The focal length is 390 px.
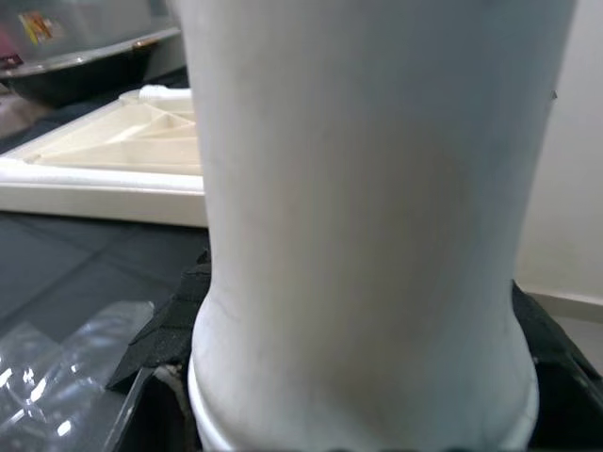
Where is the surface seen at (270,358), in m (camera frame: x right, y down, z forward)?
(-0.006, 0.022, 0.063)

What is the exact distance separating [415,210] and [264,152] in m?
0.024

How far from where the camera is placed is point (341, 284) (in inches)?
2.34

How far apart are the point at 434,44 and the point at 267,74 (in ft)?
0.072

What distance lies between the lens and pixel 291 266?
0.198 ft

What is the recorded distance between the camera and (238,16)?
0.164 feet

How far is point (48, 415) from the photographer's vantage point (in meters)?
0.204

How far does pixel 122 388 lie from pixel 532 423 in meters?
0.065

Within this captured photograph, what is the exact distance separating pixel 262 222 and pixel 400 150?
0.023 metres

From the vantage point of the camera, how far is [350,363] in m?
0.062

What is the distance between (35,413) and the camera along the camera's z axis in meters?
0.207

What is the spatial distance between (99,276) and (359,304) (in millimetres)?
291

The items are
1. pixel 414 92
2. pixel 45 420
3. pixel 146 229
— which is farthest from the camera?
pixel 146 229

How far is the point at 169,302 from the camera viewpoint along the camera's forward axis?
75 mm

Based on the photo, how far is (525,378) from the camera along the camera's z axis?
6.4 centimetres

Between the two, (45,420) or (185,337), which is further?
(45,420)

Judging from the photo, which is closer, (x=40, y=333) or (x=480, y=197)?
(x=480, y=197)

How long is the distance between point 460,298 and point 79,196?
0.370 metres

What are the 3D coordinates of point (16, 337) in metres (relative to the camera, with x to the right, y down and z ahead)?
(-0.193, 0.074, 0.256)

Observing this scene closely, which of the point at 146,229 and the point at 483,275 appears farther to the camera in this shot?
the point at 146,229

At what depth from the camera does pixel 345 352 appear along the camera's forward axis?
62mm

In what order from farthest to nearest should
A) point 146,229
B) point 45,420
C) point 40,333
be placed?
point 146,229 → point 40,333 → point 45,420

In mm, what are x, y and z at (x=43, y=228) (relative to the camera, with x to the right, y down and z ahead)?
(-251, 2, 367)
